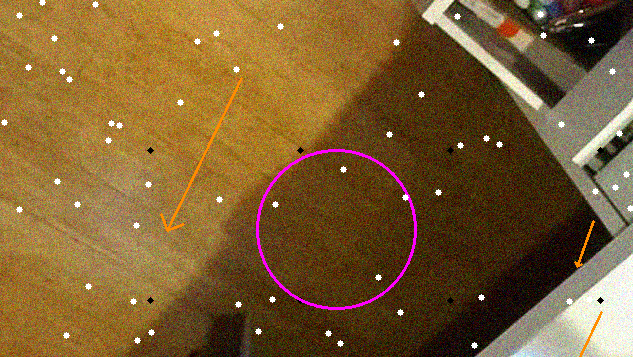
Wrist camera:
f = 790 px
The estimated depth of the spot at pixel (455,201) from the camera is 1.5 m.
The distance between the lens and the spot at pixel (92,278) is 1.5 m.
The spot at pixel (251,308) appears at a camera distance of 1.6 m.
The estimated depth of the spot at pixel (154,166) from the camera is 1.4 m.
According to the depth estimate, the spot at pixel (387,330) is 1.6 m from the camera.
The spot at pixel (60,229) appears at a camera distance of 1.5 m.
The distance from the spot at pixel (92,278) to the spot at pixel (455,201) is 0.7 m.
